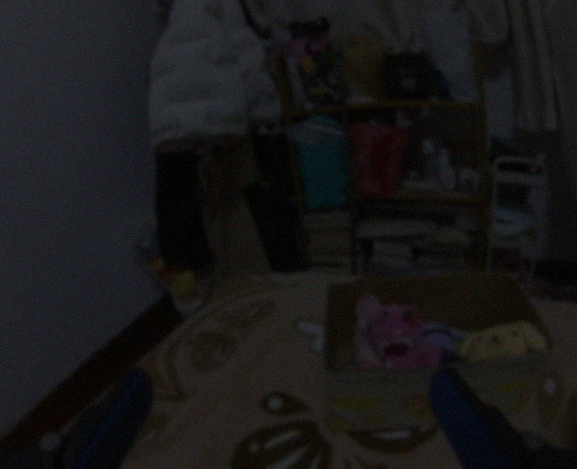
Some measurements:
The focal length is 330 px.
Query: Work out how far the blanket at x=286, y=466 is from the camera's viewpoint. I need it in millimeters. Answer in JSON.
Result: {"result_mm": 278}
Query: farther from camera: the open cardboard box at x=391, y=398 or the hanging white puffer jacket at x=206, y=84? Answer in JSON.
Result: {"result": "hanging white puffer jacket"}
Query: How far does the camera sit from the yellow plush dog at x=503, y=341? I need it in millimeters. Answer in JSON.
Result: {"result_mm": 275}
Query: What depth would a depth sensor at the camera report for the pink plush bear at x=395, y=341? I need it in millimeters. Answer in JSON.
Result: {"result_mm": 270}
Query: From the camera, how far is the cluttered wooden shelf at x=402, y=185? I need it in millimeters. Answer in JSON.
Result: {"result_mm": 1123}
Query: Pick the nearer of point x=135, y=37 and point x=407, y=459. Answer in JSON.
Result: {"result": "point x=407, y=459"}
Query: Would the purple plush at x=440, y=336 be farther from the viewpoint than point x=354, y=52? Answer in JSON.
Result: {"result": false}
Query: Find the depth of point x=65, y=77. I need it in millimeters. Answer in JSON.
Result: {"result_mm": 902}
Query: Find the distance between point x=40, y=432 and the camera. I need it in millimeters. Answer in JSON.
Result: {"result_mm": 759}
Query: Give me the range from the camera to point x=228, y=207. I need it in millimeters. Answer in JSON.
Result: {"result_mm": 1211}
